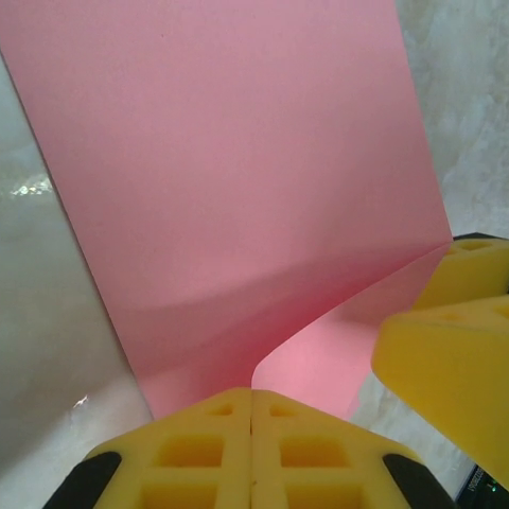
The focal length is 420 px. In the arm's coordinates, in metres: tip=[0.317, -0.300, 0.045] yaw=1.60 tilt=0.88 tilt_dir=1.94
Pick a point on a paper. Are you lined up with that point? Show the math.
Paper: pixel (232, 145)
Going straight down, the gripper lands at: (172, 371)
Offset right in the image: about 0.023 m
Offset up in the image: about 0.060 m
Image right, in the arm's axes = (cos(yaw), sin(yaw)) = (cos(1.60), sin(1.60)) = (-0.029, 1.000)
Image up, in the arm's axes = (-sin(yaw), cos(yaw)) = (-1.000, -0.029)
Move = offset right * image right + offset up * image up = 0.023 * (-0.029, 1.000) + 0.060 * (-1.000, -0.029) = (-0.061, 0.021) m
Target = tip + move = (0.317, -0.300) + (-0.061, 0.021) = (0.256, -0.279) m
Length of the move = sqrt((-0.061)^2 + 0.021^2) = 0.065 m
Lined up (within 0.02 m)? 0.065 >= 0.02, so no
